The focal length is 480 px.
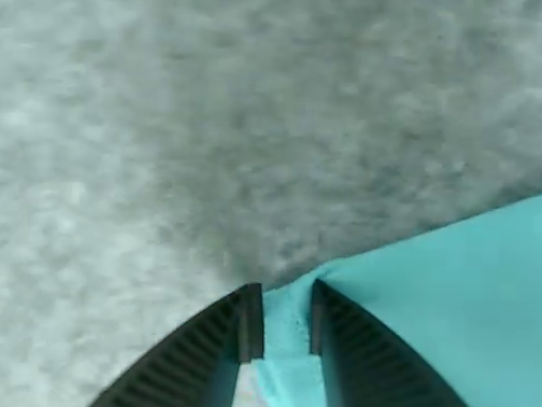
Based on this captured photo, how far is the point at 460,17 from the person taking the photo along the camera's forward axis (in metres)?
0.11

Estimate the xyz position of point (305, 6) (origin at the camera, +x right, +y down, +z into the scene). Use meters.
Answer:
(0.008, -0.043, 0.108)

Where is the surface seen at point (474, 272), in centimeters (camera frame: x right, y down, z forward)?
(4.9, 1.7, 11.6)

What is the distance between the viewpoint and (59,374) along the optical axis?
139 millimetres

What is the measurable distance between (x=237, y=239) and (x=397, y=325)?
46mm

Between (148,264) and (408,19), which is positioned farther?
(148,264)

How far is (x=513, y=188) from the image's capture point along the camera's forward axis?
0.378 ft

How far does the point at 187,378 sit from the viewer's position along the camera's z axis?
94mm

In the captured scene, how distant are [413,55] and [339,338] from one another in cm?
6.5

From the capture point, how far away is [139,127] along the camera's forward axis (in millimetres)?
119

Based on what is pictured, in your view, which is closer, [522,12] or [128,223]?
[522,12]

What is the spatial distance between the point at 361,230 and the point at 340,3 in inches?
2.09

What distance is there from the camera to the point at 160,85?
0.12 meters

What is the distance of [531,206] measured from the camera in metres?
0.11

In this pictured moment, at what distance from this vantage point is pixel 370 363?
9.5 cm

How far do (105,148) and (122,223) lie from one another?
1.9cm

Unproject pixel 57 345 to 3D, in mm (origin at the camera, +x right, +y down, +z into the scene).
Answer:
(-59, 39, 137)

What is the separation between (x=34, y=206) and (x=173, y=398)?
0.216 feet

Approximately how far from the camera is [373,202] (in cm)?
11.9

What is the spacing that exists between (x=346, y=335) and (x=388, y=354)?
11 millimetres
